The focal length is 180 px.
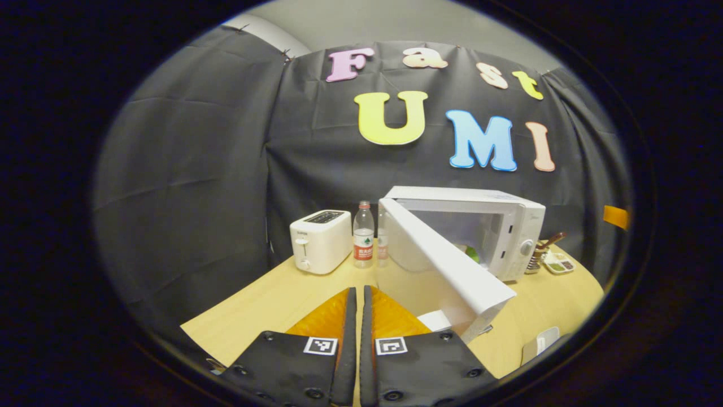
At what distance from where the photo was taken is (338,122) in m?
0.772

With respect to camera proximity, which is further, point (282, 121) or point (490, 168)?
point (282, 121)

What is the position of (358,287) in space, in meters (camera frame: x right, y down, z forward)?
(-0.008, 0.259, 0.463)

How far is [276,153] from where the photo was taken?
83.4cm

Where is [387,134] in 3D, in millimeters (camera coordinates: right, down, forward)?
(115, -359, 735)

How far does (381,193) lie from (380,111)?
43.7 centimetres

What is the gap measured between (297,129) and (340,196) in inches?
17.96

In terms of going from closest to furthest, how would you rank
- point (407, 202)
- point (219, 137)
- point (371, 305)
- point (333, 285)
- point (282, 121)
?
1. point (371, 305)
2. point (407, 202)
3. point (333, 285)
4. point (219, 137)
5. point (282, 121)

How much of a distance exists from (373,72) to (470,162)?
0.746 m

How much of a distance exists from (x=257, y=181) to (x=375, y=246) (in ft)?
2.199

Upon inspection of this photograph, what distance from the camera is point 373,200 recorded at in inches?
31.29

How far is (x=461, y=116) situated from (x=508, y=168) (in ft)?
1.159

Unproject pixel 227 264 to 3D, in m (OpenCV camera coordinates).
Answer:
(-0.613, 0.300, 0.620)

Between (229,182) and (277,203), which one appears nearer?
(229,182)

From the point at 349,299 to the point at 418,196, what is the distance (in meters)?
0.352

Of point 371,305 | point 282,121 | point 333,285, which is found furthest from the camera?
point 282,121

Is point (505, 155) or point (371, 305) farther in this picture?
point (505, 155)

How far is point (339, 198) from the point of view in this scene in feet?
2.697

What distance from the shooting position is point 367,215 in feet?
1.852

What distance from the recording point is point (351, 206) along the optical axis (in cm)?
82.1

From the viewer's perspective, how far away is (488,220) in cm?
43.8

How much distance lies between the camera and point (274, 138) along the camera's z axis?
826 mm

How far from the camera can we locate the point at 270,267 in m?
0.867
